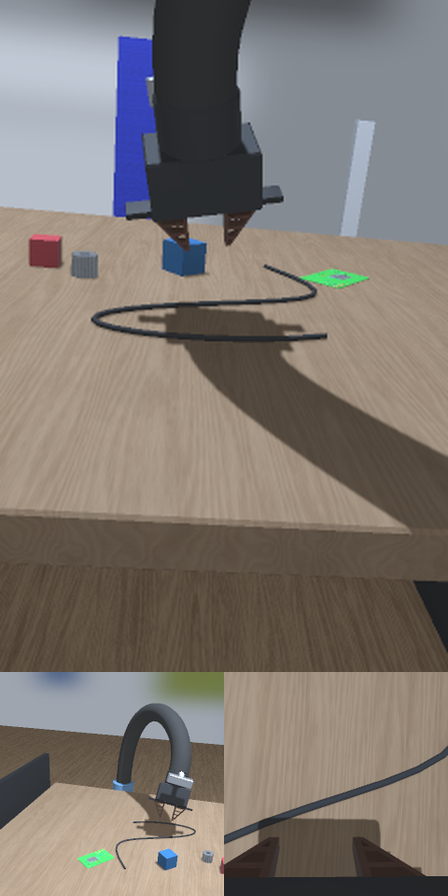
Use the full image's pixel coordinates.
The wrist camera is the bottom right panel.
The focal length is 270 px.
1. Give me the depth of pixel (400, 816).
198 mm
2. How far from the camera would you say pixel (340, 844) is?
185 mm
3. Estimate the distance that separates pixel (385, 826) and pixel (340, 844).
35 mm
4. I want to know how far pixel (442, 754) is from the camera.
203 mm
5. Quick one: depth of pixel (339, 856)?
185 mm
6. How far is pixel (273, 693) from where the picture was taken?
176 mm
